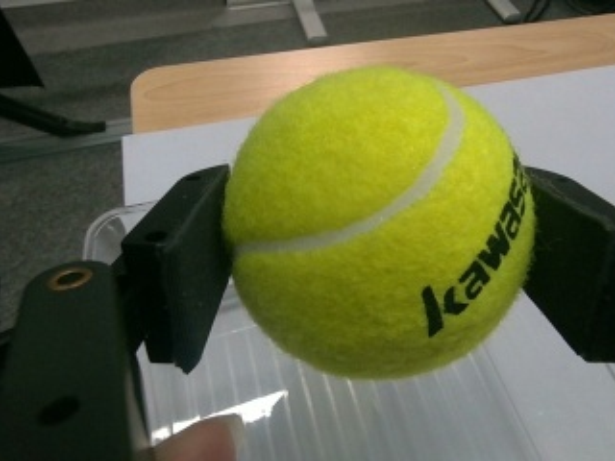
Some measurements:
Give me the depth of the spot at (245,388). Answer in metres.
0.188
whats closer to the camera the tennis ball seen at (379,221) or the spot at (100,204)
tennis ball seen at (379,221)
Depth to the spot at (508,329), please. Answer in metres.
0.203
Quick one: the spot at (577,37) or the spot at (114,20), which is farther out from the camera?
spot at (114,20)
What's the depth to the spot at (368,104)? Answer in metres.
0.066
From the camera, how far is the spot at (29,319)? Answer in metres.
0.066
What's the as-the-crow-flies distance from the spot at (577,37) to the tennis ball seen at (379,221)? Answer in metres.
0.475
